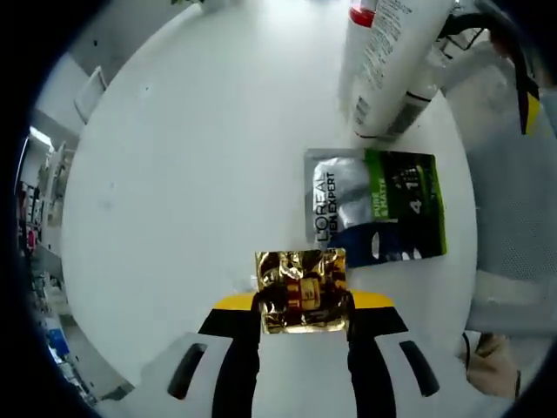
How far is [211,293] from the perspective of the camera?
166mm

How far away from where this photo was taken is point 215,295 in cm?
16.6

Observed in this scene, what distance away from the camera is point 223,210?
0.179 m

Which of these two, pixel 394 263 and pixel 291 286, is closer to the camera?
pixel 291 286

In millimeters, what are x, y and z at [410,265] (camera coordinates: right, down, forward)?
(116, 52, 156)

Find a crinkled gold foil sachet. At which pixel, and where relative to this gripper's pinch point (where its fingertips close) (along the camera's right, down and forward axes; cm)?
(300, 283), offset (0.6, -0.2, 0.0)

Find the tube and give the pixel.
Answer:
[392, 61]

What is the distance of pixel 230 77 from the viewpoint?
211mm

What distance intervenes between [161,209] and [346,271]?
22.4 cm

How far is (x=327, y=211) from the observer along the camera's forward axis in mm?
169

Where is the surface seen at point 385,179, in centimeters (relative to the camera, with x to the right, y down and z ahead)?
(8.9, -3.4, 16.7)

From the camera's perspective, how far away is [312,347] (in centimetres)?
15.1

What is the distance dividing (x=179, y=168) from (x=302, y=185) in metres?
0.155

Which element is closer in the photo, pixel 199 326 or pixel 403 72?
pixel 403 72

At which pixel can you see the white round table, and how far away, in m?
(191, 175), 0.188 m

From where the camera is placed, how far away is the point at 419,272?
154 millimetres

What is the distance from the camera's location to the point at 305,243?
0.167 m

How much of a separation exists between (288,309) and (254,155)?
151mm

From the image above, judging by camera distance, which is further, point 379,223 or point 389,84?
point 379,223

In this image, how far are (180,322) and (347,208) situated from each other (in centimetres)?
23.3
